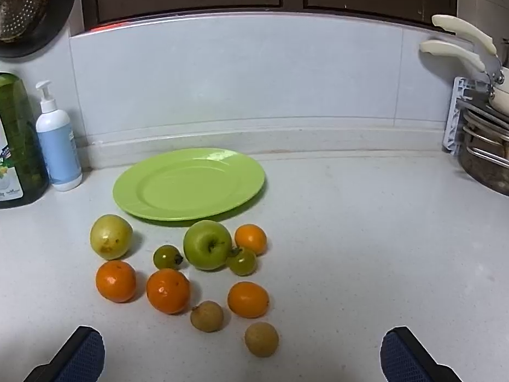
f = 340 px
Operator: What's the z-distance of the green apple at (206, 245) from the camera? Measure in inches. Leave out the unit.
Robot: 12.7
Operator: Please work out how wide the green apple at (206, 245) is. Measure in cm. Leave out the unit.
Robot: 4.8
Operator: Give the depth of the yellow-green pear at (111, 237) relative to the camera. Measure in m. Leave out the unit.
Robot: 0.337
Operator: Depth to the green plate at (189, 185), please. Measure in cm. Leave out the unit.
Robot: 49.0
